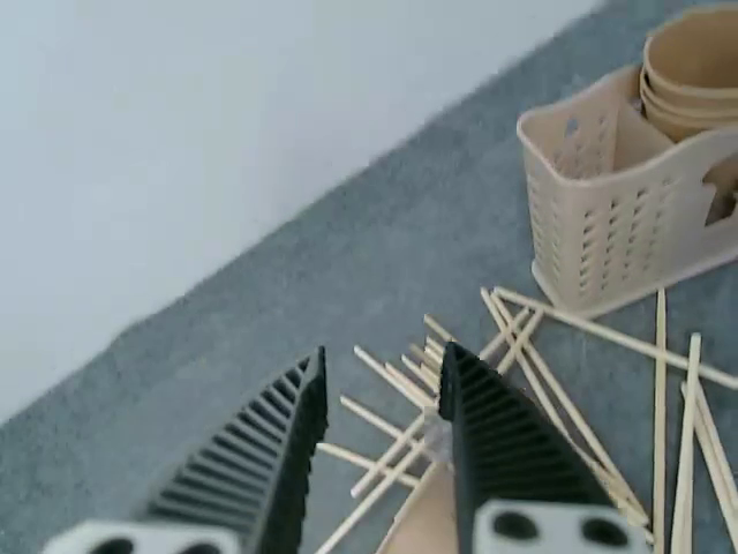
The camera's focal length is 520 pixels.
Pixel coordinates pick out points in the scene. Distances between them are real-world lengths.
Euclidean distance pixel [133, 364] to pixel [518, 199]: 40.1cm
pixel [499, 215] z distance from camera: 48.0cm
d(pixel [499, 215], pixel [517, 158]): 7.5cm
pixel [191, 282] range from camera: 55.0cm
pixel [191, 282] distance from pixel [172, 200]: 9.9cm
